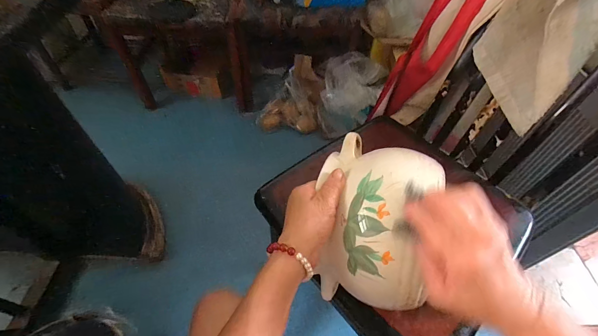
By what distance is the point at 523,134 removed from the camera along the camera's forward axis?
1.590 feet

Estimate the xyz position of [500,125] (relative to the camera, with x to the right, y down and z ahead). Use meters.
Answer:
(0.356, -0.076, 0.516)

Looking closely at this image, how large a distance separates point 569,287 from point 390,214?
1.07 metres

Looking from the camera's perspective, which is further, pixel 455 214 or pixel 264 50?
pixel 264 50

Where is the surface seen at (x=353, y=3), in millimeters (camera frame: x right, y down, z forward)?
(204, -613, 1086)

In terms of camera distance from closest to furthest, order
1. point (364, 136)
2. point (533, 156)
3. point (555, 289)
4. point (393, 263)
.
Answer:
1. point (393, 263)
2. point (533, 156)
3. point (364, 136)
4. point (555, 289)

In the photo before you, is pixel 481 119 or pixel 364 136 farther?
pixel 364 136

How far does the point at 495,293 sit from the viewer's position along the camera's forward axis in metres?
0.22

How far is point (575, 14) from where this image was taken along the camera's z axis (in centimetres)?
38.9

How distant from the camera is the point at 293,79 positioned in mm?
1185

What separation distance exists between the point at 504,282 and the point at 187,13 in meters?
1.21

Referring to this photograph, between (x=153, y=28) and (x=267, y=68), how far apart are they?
0.43 m

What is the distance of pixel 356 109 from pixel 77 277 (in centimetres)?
96.5

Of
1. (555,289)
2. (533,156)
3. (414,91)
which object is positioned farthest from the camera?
(555,289)

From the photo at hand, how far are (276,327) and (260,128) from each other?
3.613 feet

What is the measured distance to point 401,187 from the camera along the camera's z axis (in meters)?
0.30

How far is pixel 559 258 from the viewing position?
98.7cm

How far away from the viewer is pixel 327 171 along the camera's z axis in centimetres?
35.0

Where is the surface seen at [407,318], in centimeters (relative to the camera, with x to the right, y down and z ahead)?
(14.8, 20.5, 39.8)

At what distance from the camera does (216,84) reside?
4.035 ft

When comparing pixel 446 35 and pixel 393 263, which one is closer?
pixel 393 263

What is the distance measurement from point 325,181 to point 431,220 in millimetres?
124

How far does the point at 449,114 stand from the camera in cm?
58.5
